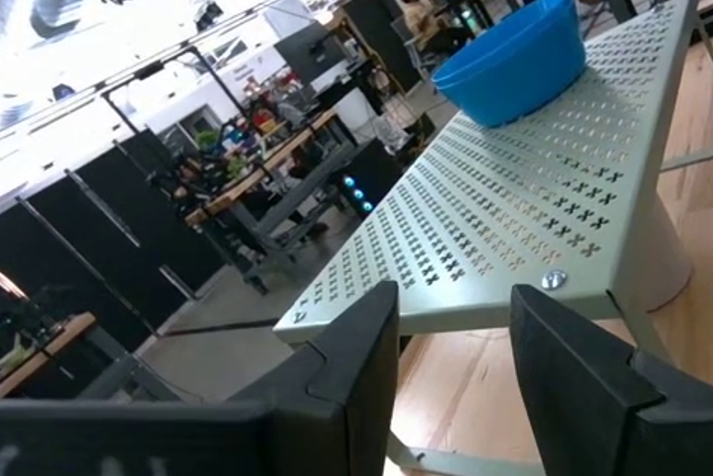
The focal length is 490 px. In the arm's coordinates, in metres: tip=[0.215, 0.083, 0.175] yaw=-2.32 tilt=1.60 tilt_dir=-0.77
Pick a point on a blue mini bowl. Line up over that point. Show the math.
Blue mini bowl: pixel (514, 59)
Where the gripper would land: below the image
Error right in the image ≈ 0.074 m
Error up in the image ≈ 0.246 m
Image right, in the arm's axes = (cos(yaw), sin(yaw)) = (cos(-2.32), sin(-2.32)) = (-0.681, -0.732)
Image up, in the arm's axes = (-sin(yaw), cos(yaw)) = (0.732, -0.681)
Move = error right × image right + error up × image up = 0.074 × (-0.681, -0.732) + 0.246 × (0.732, -0.681) = (0.130, -0.222) m
New position = tip + move = (0.215, 0.083) + (0.130, -0.222) = (0.345, -0.139) m
Distance to move = √(0.130² + (-0.222)²) = 0.257 m
Lined up before the move (within 0.02 m)? 0.257 ≥ 0.02, so no
